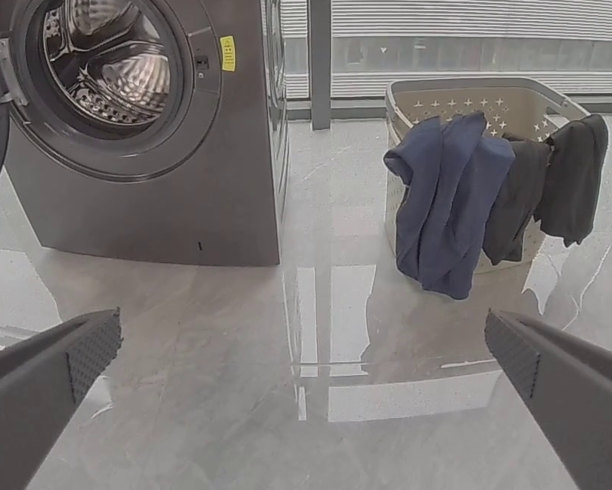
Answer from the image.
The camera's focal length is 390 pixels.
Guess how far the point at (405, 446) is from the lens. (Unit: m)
About 0.60 m
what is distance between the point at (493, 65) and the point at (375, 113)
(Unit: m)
About 0.51 m
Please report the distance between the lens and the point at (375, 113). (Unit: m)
About 1.34 m
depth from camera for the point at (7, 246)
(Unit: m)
About 0.88 m
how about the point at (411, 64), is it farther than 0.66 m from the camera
Yes
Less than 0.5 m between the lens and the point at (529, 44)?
No
